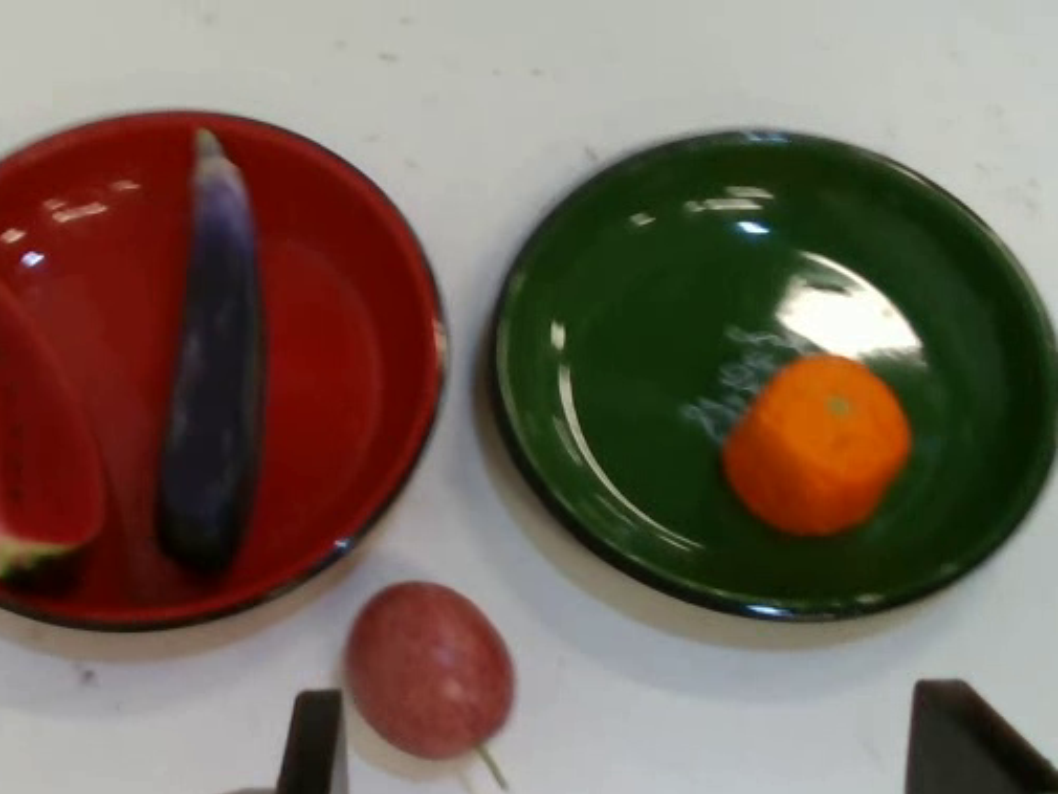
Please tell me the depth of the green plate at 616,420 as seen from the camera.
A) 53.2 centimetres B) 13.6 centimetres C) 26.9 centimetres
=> A
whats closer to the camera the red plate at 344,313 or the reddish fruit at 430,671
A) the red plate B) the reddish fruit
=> B
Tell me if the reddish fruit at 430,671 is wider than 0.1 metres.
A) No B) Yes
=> A
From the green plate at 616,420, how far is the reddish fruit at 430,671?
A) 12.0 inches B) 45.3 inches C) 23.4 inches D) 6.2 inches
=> D
